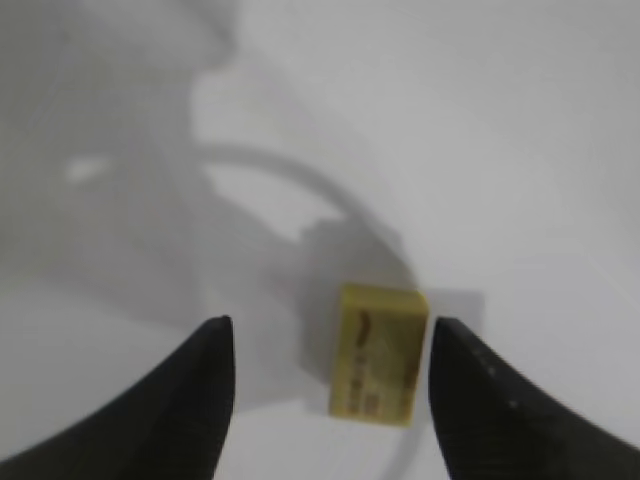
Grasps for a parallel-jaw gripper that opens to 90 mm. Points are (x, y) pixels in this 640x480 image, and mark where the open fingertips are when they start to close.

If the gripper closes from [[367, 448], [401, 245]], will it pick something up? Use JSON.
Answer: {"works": true}

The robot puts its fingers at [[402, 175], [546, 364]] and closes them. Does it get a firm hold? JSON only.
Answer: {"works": false, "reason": "misses"}

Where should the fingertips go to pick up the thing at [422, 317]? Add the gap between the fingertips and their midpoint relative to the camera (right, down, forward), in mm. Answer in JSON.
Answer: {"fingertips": [[290, 337], [459, 362]], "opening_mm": 44, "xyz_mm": [14, 33, 128]}

